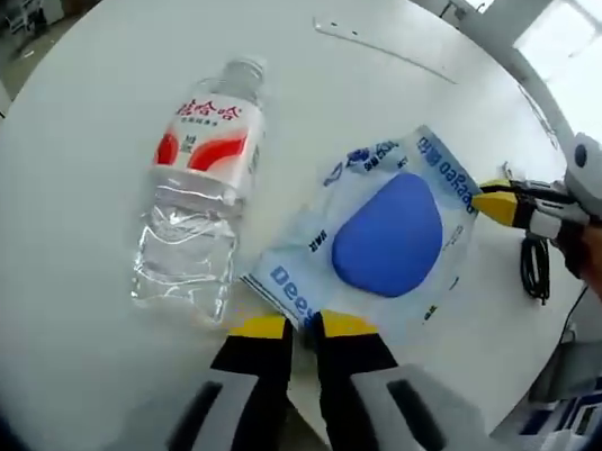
Which is farther away in this picture, point (203, 274) or point (430, 225)?
Point (430, 225).
Which is farther away in this picture, point (167, 324) or point (228, 26)?
Point (228, 26).
Which is farther away in this picture, point (262, 276) or point (397, 339)?
Point (397, 339).
